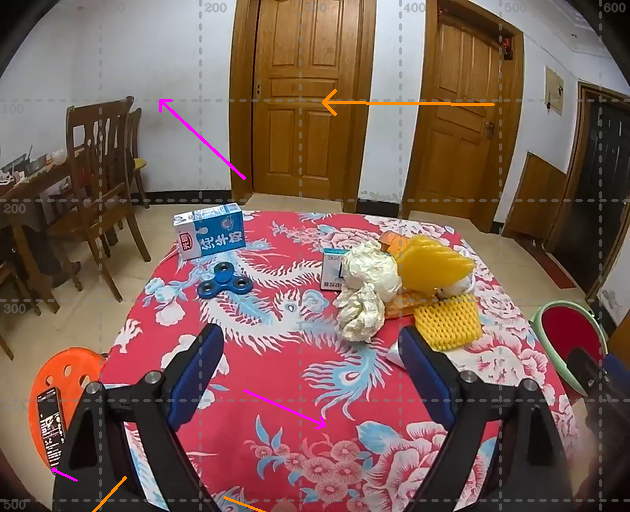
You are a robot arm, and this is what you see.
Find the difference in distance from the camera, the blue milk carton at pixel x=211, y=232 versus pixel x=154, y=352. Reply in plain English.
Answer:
Estimated 0.13 m.
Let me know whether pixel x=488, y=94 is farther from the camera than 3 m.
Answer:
No
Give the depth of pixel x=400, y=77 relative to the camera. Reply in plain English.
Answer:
Depth: 1.22 m.
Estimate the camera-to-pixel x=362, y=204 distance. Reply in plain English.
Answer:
Maybe 1.81 m.
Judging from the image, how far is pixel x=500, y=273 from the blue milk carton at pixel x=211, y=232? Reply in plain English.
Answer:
Best guess: 1.76 m.
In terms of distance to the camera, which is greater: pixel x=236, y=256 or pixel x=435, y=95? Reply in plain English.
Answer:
Pixel x=435, y=95 is the farther one.
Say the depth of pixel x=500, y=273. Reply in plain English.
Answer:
About 1.32 m.
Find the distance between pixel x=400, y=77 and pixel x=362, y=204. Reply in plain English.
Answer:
Close to 1.02 m.
